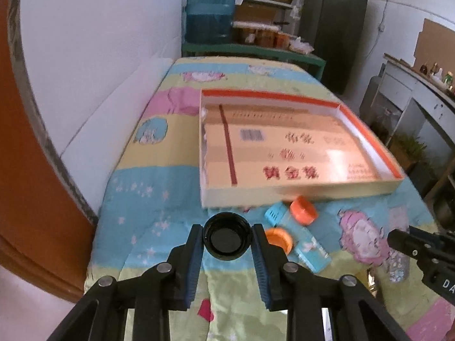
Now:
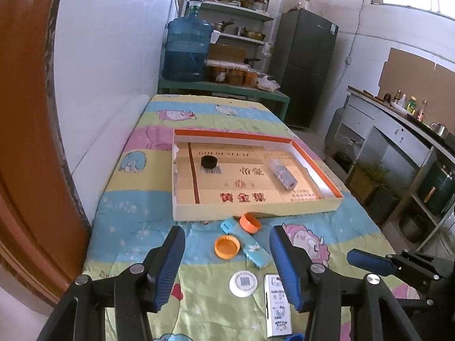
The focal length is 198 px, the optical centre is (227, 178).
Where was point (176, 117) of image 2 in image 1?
[203, 78]
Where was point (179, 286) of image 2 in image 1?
[209, 303]
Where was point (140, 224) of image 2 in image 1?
[157, 213]
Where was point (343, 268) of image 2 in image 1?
[403, 267]
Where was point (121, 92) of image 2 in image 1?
[133, 51]
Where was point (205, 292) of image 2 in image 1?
[243, 310]
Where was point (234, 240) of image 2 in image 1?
[284, 235]
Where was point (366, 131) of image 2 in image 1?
[405, 103]
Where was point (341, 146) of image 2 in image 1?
[378, 116]
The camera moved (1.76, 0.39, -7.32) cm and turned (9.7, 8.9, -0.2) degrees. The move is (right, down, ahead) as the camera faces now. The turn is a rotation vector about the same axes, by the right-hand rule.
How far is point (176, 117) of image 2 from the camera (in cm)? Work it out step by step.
In image 1: (203, 78)
Lens distortion: too large to triangulate
Depth by eye ≈ 56.3 cm
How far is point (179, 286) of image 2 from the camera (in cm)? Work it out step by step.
In image 1: (209, 303)
Lens distortion: too large to triangulate
Depth by eye ≈ 18.6 cm
